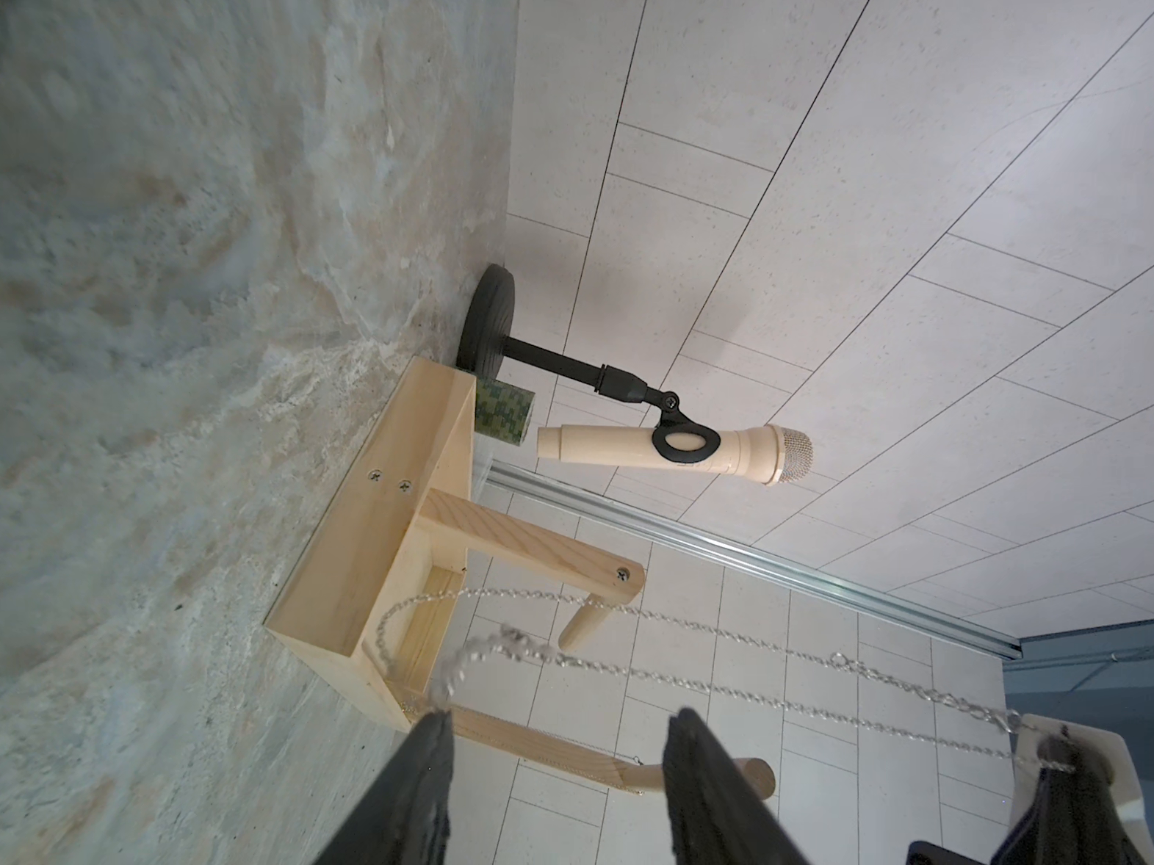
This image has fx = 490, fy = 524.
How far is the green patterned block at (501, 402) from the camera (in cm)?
32.4
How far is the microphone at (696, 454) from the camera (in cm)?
40.4
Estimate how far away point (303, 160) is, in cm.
13.7
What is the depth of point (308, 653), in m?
0.215
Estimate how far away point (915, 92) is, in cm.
30.9
